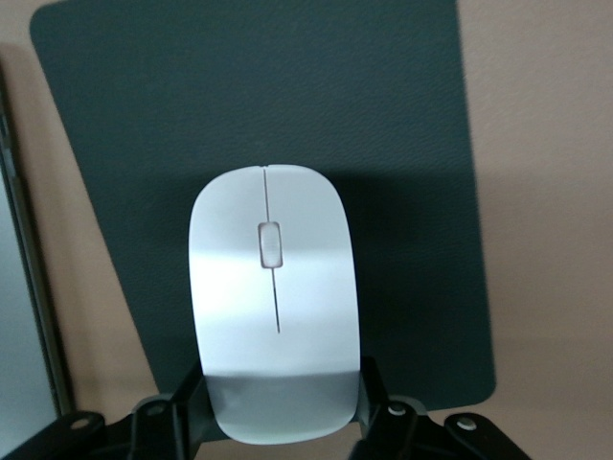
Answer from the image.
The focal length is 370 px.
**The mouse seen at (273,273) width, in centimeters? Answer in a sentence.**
I'd say 5.4 cm.

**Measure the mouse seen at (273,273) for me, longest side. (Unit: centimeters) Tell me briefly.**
9.9 cm, roughly.

